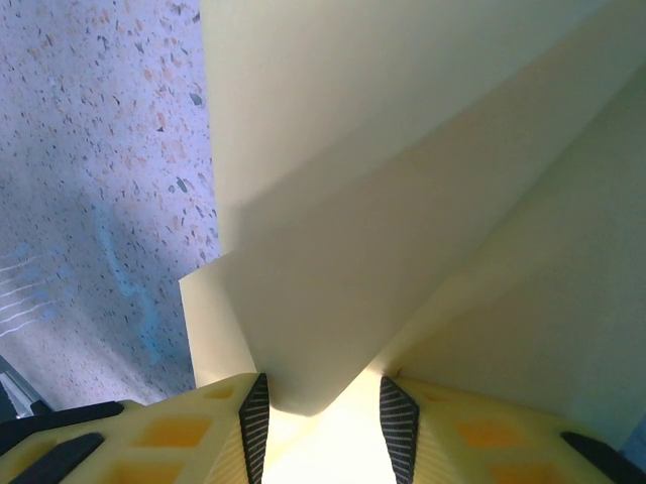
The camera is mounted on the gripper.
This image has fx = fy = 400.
can see the paper: Yes.
